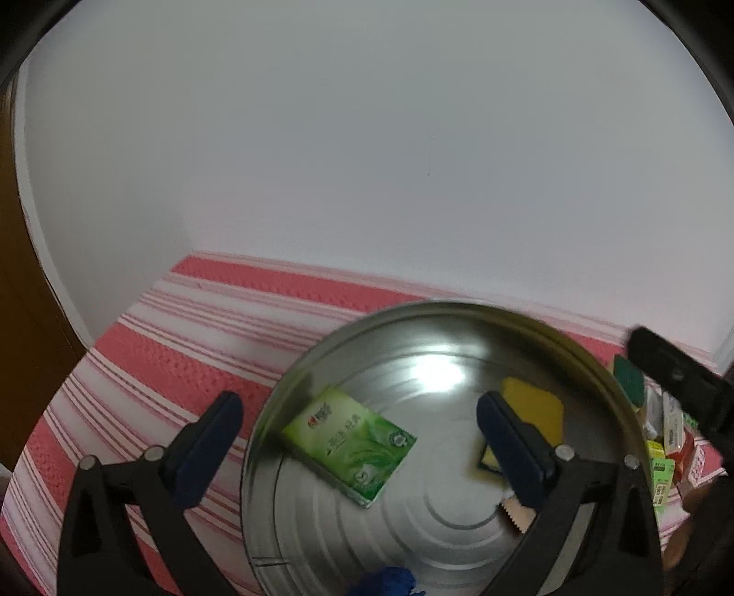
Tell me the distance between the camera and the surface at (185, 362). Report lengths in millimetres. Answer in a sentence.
I'd estimate 229 millimetres.
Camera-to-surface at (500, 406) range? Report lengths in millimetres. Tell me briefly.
Depth: 90 millimetres.
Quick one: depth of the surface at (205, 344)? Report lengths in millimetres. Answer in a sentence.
It's 250 millimetres away.
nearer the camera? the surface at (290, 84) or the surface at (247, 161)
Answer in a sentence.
The surface at (290, 84) is nearer the lens.
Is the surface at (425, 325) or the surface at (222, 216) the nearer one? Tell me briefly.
The surface at (425, 325), it seems.
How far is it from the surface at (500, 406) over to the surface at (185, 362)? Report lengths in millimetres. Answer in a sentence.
They're about 259 millimetres apart.
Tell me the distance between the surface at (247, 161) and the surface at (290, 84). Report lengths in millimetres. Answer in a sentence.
They're about 102 millimetres apart.
